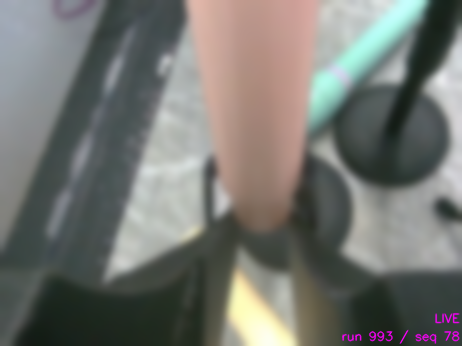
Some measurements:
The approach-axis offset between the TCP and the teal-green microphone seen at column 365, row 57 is 23 cm.
